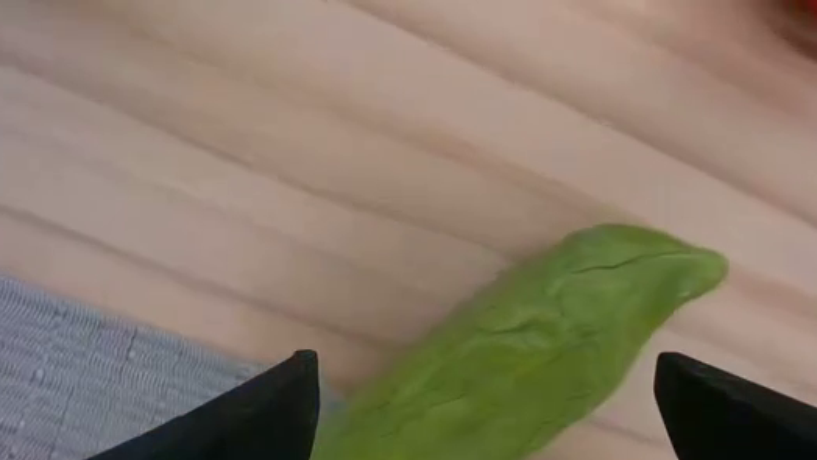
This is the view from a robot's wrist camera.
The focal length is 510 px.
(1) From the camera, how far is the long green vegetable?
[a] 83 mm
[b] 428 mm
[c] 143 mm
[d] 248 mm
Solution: c
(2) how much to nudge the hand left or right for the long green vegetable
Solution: Right 3 mm
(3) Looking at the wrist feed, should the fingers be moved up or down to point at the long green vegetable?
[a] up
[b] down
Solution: b
